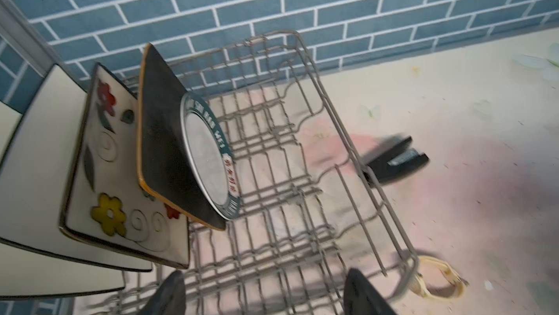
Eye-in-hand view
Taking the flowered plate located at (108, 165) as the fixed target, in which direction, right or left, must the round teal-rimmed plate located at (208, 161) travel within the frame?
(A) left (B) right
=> (A) left
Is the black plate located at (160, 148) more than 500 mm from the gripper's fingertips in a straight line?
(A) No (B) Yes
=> (A) No
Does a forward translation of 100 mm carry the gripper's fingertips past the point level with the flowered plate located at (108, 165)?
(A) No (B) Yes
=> (A) No
